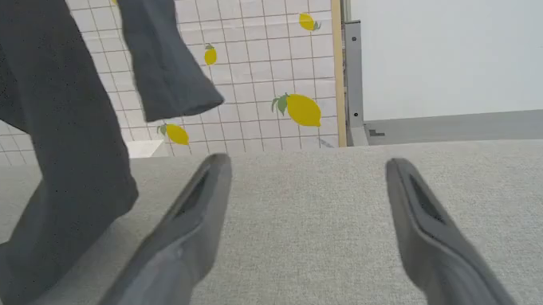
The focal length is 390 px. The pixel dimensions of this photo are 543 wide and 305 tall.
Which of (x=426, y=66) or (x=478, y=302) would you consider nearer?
(x=478, y=302)

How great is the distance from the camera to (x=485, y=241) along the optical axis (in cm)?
28.8

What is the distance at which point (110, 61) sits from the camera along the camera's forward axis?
0.949 meters

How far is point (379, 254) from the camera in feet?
0.952

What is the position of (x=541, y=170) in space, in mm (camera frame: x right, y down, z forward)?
(265, 18, 370)

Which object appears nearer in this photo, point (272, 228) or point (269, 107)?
point (272, 228)

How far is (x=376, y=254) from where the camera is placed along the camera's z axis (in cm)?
29.0

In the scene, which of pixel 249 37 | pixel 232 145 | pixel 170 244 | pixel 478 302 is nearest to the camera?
pixel 478 302

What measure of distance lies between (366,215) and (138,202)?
0.218 metres

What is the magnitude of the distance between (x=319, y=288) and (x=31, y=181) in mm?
374

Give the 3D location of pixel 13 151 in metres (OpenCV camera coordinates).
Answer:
(-0.715, -0.003, 1.126)

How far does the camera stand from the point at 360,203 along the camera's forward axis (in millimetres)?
348

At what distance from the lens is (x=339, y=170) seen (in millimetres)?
405

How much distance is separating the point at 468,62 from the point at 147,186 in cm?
92.9

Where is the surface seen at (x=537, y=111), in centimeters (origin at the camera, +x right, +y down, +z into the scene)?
(76.9, -11.6, 108.0)

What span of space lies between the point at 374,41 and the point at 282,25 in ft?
0.979

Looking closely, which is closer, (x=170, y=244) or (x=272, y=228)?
(x=170, y=244)

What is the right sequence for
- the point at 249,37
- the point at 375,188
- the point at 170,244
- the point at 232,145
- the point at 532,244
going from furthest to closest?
the point at 232,145 > the point at 249,37 > the point at 375,188 > the point at 532,244 > the point at 170,244

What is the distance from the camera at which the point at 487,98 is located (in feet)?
3.466

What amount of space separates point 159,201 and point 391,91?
856mm

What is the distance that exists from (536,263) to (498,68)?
2.998 feet

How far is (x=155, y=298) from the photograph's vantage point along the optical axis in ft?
0.247

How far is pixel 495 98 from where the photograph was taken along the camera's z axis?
3.456 feet
